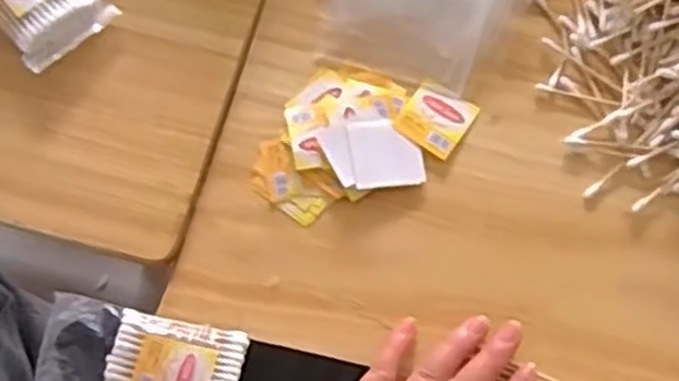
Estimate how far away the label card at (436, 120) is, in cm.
51.2
